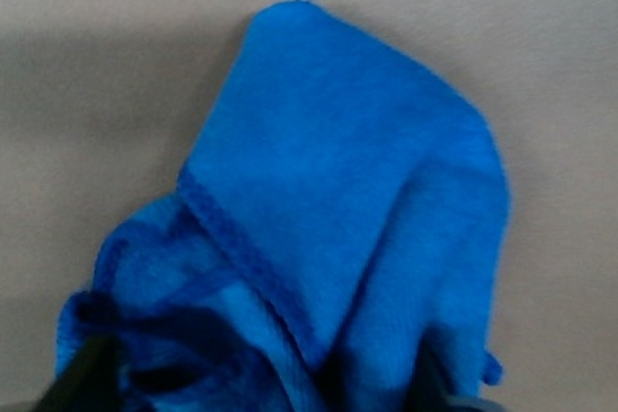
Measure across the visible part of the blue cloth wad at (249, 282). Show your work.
Physical span ~ 6.9 cm
Opposite edges: (141, 210), (405, 386)
Span in pixels = sqrt((405 - 141)**2 + (386 - 210)**2) = 317 px
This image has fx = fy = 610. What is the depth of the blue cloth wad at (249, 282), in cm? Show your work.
Depth = focal length * physical span / span in pixels = 610 * 6.9 / 317 = 13.3 cm
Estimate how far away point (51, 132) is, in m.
0.16
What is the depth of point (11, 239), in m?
0.17
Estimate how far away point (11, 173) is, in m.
0.16
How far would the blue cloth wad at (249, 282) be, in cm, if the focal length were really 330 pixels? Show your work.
Depth = focal length * physical span / span in pixels = 330 * 6.9 / 317 = 7.2 cm
